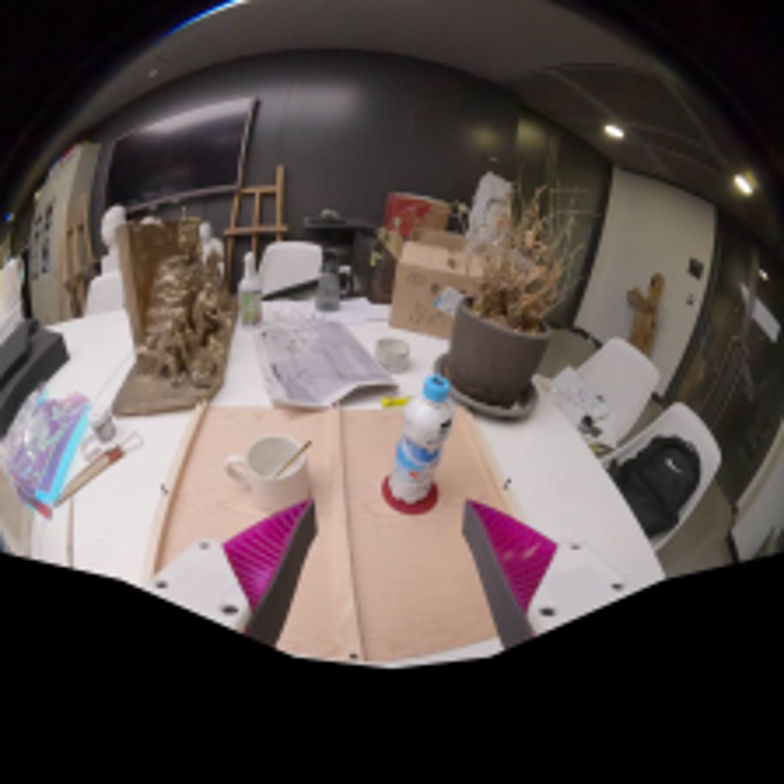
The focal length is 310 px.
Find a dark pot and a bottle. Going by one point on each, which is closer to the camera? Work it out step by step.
Dark pot: at (491, 362), depth ≈ 60.4 cm
Bottle: at (428, 418), depth ≈ 35.8 cm
Depths: 35.8 < 60.4
Answer: bottle
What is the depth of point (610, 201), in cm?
257.5
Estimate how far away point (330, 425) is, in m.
0.545
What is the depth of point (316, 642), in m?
0.252
